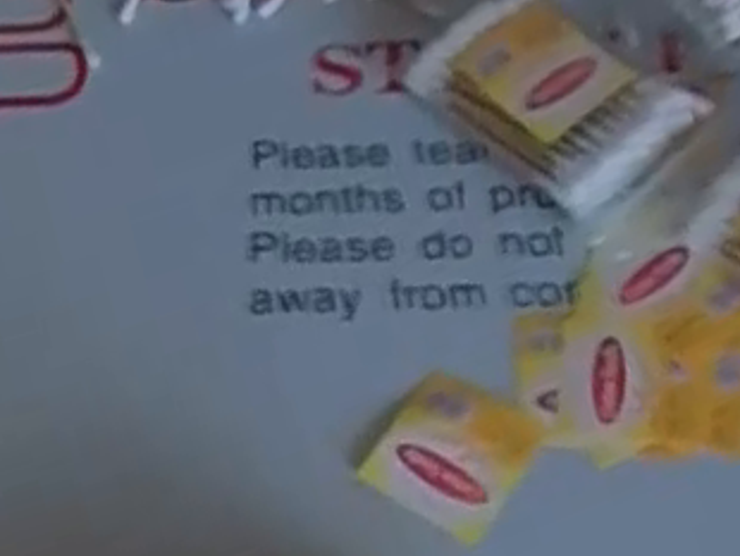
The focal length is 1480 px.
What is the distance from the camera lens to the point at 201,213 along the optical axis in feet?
1.538

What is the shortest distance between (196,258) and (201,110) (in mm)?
56

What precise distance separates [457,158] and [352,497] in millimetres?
126

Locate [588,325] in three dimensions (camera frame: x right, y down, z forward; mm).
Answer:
(64, 14, 445)

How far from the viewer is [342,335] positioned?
17.56 inches

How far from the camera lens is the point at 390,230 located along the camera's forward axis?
18.38 inches

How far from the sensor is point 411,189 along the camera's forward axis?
0.475 metres

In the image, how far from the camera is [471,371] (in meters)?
0.437

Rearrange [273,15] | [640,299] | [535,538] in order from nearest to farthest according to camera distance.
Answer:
[535,538] < [640,299] < [273,15]

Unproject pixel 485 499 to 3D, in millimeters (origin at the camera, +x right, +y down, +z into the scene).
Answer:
(32, 62, 415)

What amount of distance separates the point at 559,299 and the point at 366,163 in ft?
0.254

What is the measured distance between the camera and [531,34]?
483 mm

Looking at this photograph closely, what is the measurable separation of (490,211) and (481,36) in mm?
57

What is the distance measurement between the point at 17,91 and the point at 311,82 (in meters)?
0.100

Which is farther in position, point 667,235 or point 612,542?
point 667,235

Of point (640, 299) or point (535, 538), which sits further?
point (640, 299)

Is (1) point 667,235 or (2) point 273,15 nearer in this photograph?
(1) point 667,235

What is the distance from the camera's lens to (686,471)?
42.0 centimetres

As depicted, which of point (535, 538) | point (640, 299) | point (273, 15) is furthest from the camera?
point (273, 15)

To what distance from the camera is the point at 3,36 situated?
0.513m

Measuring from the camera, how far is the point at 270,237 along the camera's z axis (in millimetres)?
465

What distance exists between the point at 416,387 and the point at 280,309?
5.0 centimetres

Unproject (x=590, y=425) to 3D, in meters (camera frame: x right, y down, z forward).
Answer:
(0.063, 0.042, 0.427)
